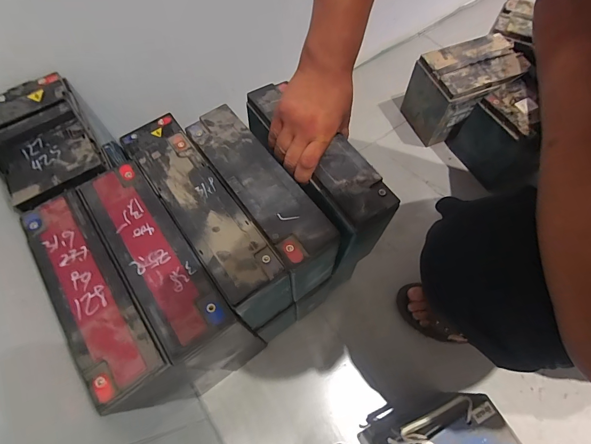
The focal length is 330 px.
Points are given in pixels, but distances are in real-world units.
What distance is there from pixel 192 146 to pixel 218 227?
0.440 feet

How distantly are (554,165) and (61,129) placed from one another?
56.9 centimetres

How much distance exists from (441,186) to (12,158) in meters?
0.84

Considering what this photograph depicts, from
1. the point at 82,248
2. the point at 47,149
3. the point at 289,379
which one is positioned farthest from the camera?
the point at 289,379

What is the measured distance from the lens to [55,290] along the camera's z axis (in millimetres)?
363

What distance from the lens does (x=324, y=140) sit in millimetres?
396

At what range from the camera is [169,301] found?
34.8cm

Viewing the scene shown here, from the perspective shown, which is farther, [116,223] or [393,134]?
[393,134]

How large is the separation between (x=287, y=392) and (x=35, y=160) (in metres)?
0.56

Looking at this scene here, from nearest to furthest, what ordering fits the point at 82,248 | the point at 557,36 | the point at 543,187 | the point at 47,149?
the point at 543,187, the point at 557,36, the point at 82,248, the point at 47,149

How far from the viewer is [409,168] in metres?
0.85

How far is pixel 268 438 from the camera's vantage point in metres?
0.60

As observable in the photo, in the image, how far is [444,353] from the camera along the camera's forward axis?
0.64m

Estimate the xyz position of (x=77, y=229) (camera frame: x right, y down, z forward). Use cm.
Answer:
(-26.3, 0.9, 39.2)

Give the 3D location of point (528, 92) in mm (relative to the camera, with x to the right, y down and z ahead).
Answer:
(517, -288, 722)

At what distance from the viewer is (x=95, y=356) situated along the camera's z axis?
12.91 inches

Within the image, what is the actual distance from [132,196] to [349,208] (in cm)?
27.1

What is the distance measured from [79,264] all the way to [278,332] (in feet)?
1.28

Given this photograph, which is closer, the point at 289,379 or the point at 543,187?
the point at 543,187

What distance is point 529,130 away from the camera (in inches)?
26.18

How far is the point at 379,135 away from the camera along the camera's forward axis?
898 mm

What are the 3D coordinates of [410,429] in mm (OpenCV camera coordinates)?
(165, 298, 468)

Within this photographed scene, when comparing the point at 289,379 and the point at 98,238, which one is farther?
the point at 289,379
